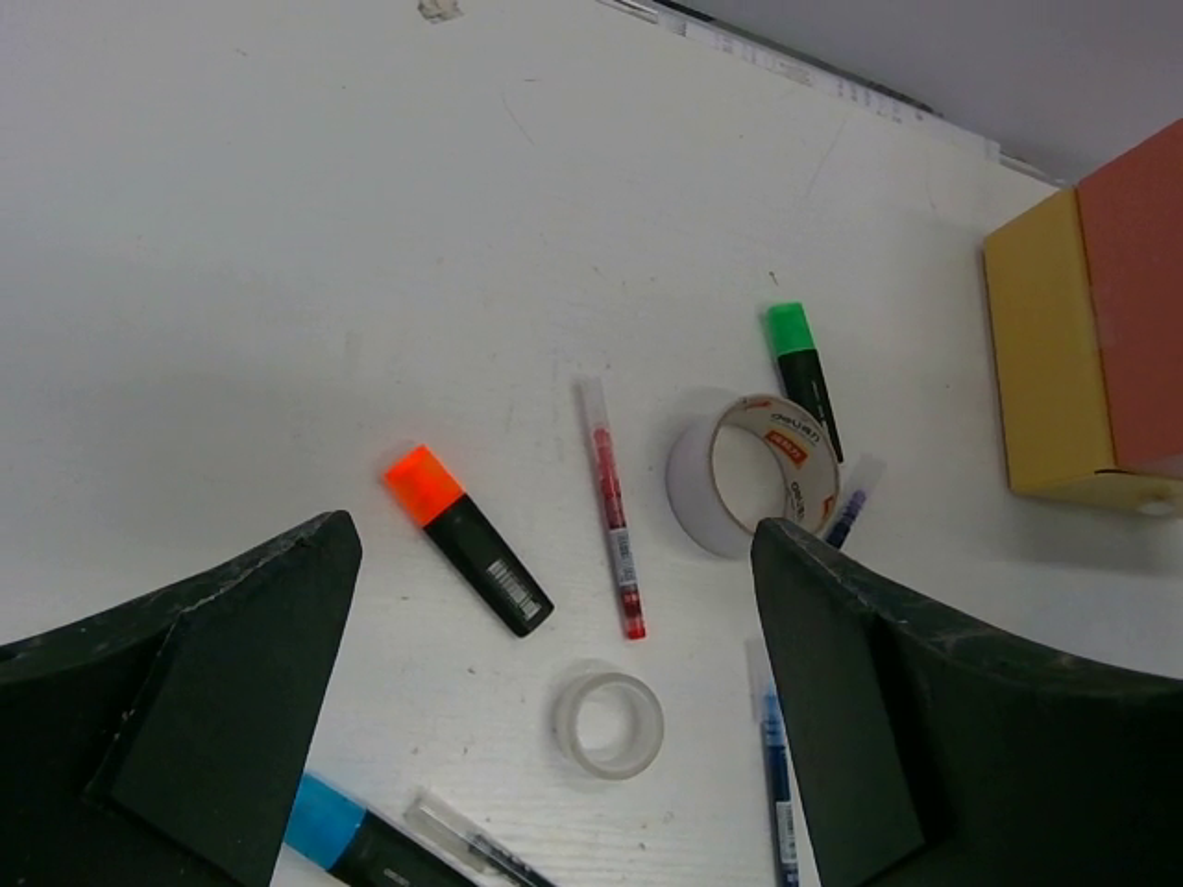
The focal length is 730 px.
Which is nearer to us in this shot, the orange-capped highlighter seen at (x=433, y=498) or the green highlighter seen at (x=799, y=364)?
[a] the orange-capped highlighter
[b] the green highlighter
[a]
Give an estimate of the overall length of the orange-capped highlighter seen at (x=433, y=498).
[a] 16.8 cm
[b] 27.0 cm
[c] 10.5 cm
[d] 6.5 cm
[c]
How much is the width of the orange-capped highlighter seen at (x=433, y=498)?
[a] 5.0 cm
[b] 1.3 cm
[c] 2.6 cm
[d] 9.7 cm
[c]
